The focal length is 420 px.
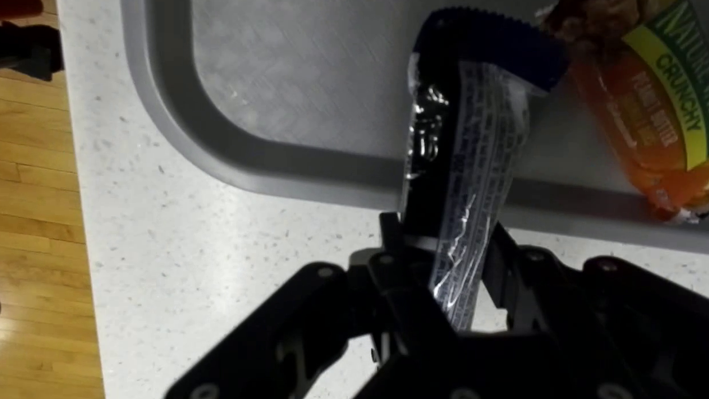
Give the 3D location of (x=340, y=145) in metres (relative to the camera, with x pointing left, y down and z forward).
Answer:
(0.006, -0.025, 0.194)

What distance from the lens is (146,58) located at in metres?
0.16

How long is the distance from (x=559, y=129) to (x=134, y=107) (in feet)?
0.63

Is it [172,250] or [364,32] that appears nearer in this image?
[364,32]

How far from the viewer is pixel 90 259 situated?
0.23 m

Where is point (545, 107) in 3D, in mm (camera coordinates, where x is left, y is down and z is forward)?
(-85, -41, 184)

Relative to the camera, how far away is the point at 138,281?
0.773 feet

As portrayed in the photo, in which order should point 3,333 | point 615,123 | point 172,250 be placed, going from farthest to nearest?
point 3,333 → point 172,250 → point 615,123

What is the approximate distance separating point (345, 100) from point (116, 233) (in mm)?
141

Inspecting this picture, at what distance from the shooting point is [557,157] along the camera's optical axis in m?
0.20

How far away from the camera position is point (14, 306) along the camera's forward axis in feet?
4.66

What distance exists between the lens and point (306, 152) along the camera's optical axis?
194mm

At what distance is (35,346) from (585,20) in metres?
1.91

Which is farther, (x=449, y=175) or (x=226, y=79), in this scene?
(x=226, y=79)

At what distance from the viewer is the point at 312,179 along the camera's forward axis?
0.19 metres

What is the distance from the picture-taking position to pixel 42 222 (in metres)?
1.26

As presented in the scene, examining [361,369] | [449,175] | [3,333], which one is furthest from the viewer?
[3,333]

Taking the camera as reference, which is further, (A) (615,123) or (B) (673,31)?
(A) (615,123)

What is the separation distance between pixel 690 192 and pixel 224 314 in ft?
0.79

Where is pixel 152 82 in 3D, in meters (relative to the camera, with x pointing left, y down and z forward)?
(0.080, -0.046, 0.166)

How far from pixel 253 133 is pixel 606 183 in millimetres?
169

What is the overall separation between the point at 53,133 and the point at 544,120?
1.30 metres

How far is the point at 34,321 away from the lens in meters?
1.45
